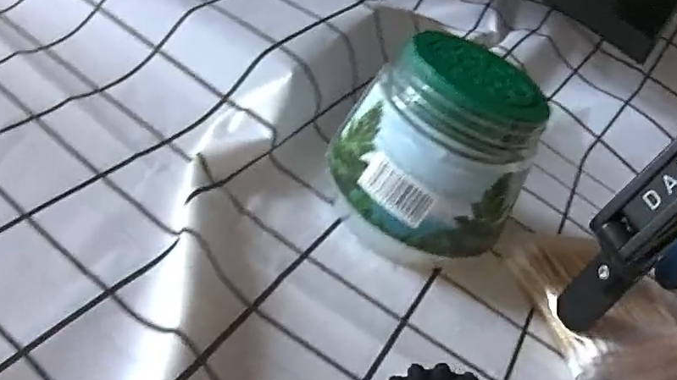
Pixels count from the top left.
Where in the image can you see the green-lidded jar? (Use missing if it's out of view.)
column 444, row 145

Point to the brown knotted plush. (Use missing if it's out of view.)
missing

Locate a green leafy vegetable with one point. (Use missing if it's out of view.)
missing

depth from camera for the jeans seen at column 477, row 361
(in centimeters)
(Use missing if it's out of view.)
missing

